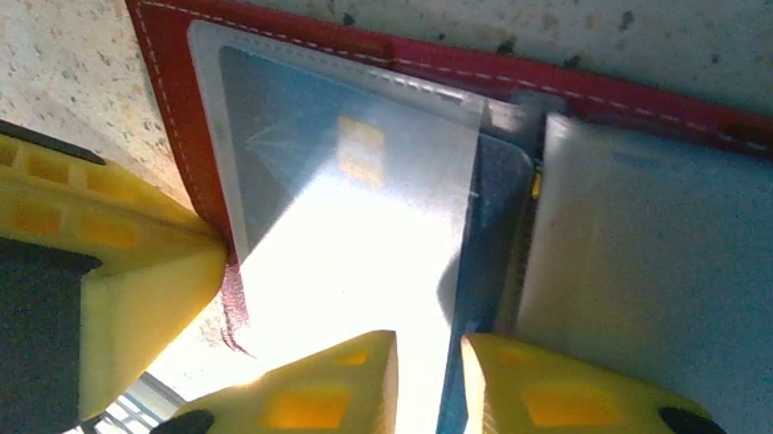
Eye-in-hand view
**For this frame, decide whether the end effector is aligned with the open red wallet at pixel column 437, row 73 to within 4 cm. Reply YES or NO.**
NO

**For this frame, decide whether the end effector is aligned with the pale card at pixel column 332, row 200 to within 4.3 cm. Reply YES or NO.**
YES

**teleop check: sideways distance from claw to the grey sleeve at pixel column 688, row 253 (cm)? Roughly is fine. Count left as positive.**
-3

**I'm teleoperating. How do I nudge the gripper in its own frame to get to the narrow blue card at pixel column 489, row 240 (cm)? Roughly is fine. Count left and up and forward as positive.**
[-1, 3, 0]

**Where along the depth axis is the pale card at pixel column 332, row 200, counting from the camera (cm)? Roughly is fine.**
9

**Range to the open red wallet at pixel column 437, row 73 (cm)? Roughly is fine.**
7

